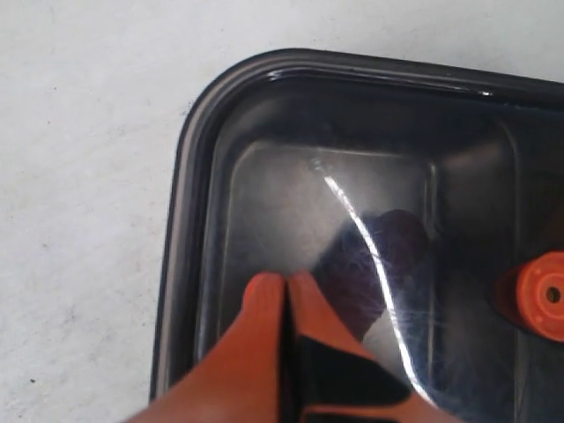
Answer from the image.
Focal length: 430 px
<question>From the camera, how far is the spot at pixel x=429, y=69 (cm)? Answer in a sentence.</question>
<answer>I'd say 14.0 centimetres.</answer>
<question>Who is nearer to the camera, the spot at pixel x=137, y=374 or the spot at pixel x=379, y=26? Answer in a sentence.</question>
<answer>The spot at pixel x=137, y=374 is nearer.</answer>
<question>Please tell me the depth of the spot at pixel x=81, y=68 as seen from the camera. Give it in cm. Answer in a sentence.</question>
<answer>That's 18.1 centimetres.</answer>
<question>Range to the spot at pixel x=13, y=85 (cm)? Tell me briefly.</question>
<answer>Looks like 17.6 centimetres.</answer>
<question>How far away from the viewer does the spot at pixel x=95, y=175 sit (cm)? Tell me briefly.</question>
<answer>Estimated at 17.9 centimetres.</answer>
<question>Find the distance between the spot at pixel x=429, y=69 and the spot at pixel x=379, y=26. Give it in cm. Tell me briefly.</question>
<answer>Close to 7.7 centimetres.</answer>
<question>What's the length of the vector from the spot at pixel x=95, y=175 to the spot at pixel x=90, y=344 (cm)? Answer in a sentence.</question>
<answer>It's about 6.7 centimetres.</answer>
